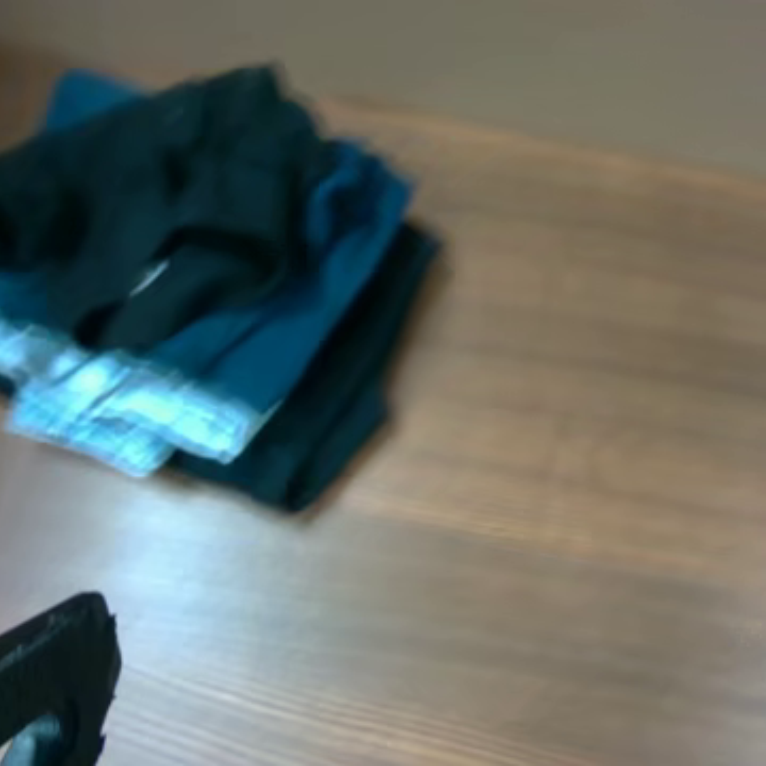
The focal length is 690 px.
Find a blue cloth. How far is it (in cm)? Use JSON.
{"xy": [245, 350], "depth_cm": 43.9}
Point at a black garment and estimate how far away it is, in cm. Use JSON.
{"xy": [173, 181], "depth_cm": 43.7}
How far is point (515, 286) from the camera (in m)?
0.582
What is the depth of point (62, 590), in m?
0.463
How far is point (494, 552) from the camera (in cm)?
48.7
